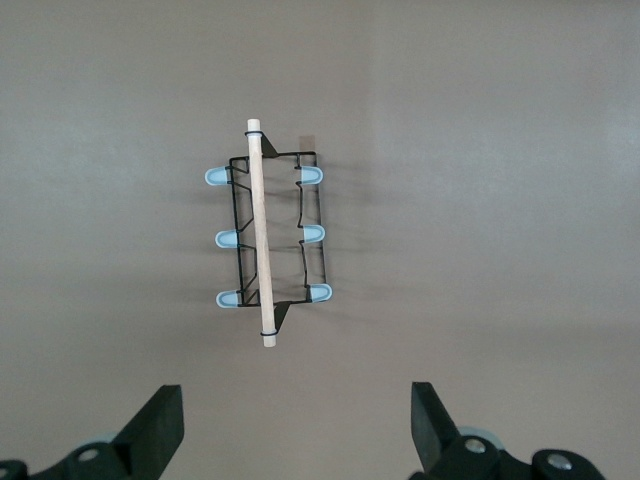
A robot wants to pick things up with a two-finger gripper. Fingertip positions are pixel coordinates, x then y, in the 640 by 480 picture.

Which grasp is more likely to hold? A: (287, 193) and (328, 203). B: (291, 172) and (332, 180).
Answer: B

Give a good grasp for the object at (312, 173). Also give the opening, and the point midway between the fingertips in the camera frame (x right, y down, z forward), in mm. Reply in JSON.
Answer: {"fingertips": [[312, 191], [313, 162]], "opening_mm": 44, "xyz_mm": [-16, -101, 580]}

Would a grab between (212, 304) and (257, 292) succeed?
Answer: Yes

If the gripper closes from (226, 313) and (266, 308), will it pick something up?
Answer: No

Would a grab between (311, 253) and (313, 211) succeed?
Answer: Yes

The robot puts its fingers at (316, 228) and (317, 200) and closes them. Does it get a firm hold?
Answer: No

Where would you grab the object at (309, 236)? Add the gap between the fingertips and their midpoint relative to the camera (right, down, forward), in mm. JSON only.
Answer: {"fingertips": [[314, 218], [314, 246]], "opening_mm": 42, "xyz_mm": [-13, -17, 578]}

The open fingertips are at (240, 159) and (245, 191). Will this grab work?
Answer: No

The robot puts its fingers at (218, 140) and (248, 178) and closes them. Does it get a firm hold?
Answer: No

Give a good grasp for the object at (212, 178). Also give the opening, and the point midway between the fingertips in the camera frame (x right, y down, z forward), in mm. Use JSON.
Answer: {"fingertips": [[219, 163], [225, 193]], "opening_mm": 43, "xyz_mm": [-143, -94, 552]}

